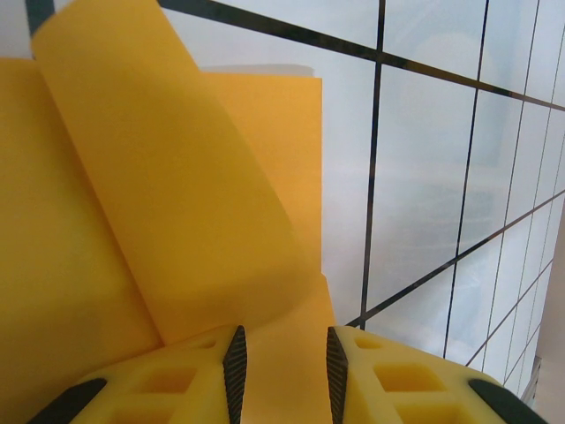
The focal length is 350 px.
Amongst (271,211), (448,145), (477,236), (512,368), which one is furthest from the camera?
(512,368)

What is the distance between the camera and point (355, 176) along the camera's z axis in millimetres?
122

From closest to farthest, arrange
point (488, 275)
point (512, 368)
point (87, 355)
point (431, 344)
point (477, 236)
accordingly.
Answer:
1. point (87, 355)
2. point (431, 344)
3. point (477, 236)
4. point (488, 275)
5. point (512, 368)

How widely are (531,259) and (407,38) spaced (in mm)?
359

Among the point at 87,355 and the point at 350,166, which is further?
the point at 350,166

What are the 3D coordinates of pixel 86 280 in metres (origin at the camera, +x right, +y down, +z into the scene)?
(-0.037, 0.012, 0.065)

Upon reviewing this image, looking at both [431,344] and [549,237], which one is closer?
[431,344]

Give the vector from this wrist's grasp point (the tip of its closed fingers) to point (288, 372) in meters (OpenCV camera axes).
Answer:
(0.001, 0.016, 0.017)

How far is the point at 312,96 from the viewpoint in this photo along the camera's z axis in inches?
3.88

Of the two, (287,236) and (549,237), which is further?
(549,237)

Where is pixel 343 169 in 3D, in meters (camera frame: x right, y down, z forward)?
(0.021, -0.015, 0.117)

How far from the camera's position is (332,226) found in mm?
118

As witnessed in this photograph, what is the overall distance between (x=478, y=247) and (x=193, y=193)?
225 millimetres

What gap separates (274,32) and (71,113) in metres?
0.053

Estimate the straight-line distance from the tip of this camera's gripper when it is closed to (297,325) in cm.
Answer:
1.7

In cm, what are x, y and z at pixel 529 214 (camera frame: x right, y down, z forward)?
(24.1, 0.0, 33.6)

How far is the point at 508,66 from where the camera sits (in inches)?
8.64

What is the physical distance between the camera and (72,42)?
58mm

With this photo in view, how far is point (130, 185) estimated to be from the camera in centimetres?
6.9

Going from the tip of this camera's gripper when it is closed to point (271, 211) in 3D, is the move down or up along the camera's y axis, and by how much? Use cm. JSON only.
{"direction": "up", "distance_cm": 3.5}

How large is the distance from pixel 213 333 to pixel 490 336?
0.310 metres

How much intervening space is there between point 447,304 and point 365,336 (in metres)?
0.157

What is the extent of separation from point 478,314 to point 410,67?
21.5 cm

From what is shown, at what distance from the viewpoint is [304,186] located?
4.04 inches

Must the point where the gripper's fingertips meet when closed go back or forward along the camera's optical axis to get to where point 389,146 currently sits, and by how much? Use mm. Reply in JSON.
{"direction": "forward", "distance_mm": 41}

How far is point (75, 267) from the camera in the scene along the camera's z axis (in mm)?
64

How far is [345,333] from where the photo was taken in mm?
84
